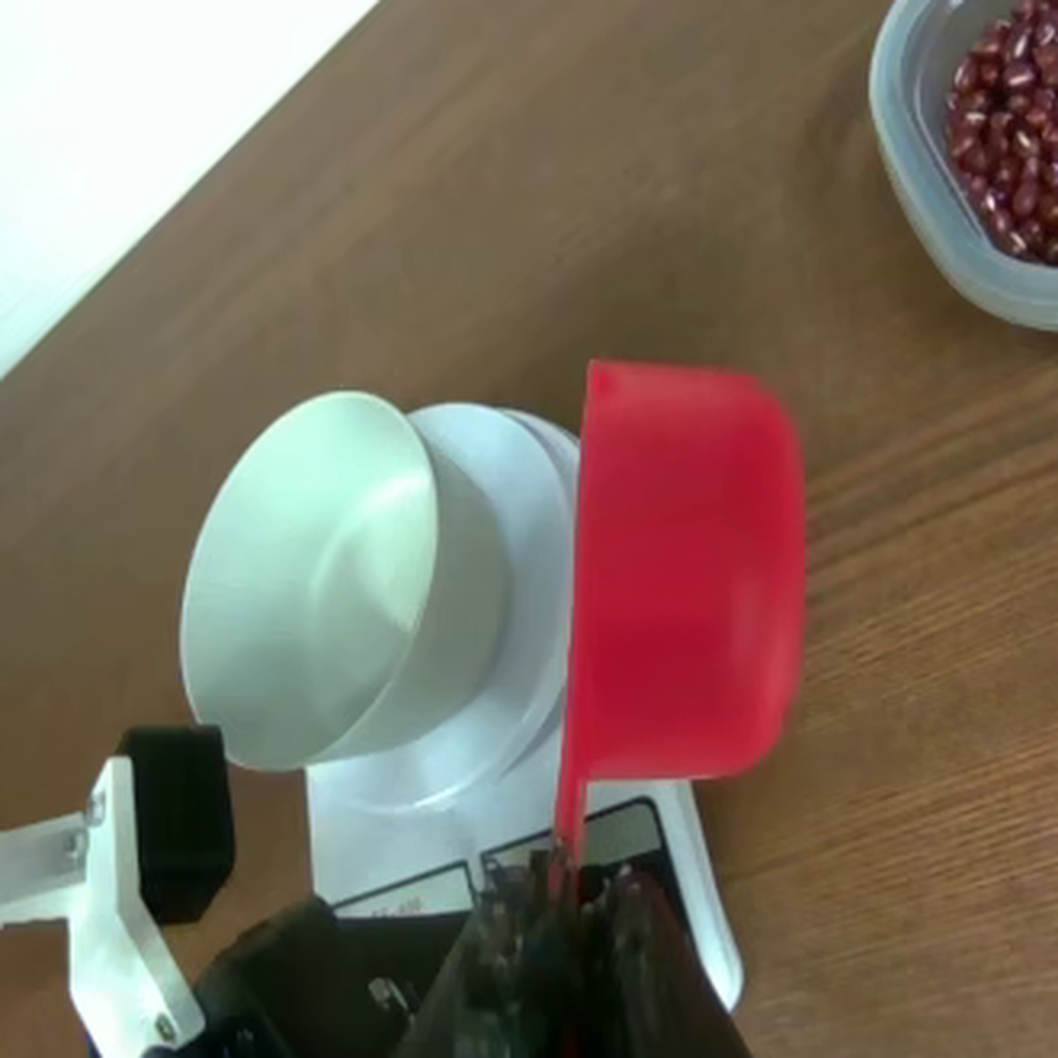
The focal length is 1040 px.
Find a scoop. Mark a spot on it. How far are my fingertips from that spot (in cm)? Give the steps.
Where the fingertips would meet: at (588, 923), depth ≈ 9.5 cm
Scoop: at (687, 556), depth ≈ 9.9 cm
Ahead = object depth - fingertip depth = 9.9 - 9.5 = 0.4 cm
Right of the fingertips ≈ 0.9 cm
Down from the fingertips ≈ -3.3 cm
Distance = sqrt(ahead^2 + right^2 + down^2) = sqrt(0.4^2 + 0.9^2 + (-3.3)^2) = 3.4 cm
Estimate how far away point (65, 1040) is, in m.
0.476
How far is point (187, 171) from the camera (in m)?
0.627
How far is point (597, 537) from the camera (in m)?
0.099
